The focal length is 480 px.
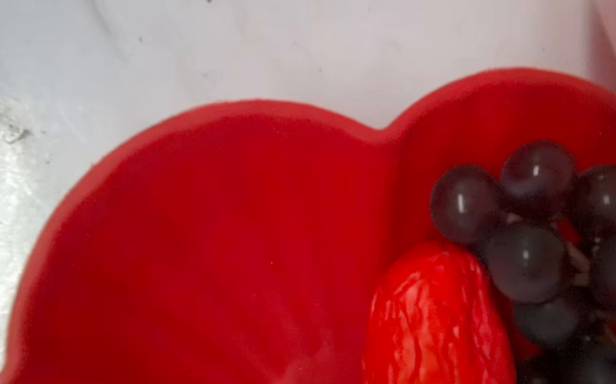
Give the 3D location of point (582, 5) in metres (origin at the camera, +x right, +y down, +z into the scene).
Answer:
(0.099, -0.062, 0.172)

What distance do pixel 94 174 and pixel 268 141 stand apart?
0.035 m

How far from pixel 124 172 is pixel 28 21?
83 millimetres

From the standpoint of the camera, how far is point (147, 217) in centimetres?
10.7

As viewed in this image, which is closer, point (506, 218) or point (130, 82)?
point (506, 218)

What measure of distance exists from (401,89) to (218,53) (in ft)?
0.192

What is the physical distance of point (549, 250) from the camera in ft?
0.338

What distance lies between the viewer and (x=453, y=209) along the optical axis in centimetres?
11.4

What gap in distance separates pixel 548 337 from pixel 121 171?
10.2cm

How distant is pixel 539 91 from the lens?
112mm

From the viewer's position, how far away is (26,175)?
151mm

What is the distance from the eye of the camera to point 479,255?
0.377 ft

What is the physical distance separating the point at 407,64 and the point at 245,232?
0.081 metres

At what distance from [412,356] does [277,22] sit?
4.21 inches

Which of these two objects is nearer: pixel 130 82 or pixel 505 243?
pixel 505 243

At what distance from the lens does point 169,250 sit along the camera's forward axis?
0.370ft

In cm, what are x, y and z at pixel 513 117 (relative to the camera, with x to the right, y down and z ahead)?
(5.0, -1.6, 11.4)

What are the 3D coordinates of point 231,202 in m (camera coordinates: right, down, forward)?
(-0.017, 0.003, 0.114)

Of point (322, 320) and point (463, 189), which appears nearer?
point (463, 189)

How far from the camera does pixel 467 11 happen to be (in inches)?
6.63

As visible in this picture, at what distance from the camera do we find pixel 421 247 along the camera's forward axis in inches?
4.70
